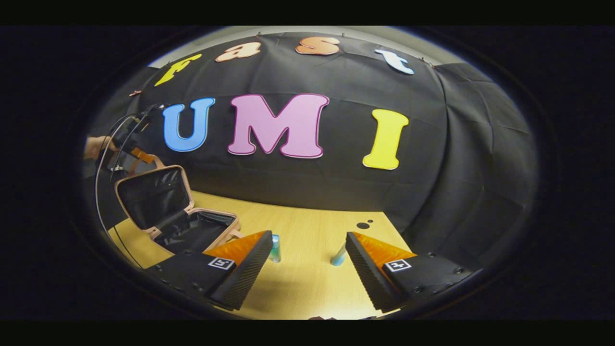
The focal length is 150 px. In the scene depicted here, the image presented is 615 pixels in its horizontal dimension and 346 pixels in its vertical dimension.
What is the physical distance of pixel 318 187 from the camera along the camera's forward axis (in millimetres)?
588

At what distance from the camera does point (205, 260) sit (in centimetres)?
6.2

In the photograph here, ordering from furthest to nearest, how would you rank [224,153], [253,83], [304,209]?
[304,209] → [224,153] → [253,83]

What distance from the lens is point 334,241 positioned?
1.506 ft

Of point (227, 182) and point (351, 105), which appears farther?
point (227, 182)

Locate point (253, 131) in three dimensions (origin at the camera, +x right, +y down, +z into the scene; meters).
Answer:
(-0.198, -0.221, 0.472)

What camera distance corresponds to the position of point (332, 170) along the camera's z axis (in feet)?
1.791

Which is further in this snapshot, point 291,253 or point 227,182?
point 227,182

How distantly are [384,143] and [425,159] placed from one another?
262 millimetres

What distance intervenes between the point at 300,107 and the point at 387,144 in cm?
35.8

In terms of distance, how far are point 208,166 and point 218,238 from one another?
0.412 m

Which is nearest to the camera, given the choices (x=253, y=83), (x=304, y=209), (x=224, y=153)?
(x=253, y=83)

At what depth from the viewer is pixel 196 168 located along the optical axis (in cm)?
55.8

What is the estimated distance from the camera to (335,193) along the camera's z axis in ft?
1.974

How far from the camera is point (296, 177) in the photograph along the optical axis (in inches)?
22.41

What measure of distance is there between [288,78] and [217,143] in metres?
0.409

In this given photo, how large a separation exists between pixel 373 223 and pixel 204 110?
0.941 m

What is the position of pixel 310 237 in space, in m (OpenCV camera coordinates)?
(0.008, 0.209, 0.477)

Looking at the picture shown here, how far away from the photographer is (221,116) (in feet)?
1.432

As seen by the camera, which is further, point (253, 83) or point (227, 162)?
point (227, 162)

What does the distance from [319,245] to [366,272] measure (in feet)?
1.287

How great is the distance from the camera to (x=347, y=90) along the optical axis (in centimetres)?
38.9

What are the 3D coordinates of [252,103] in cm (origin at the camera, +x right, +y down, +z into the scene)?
(-20.4, -33.5, 41.6)
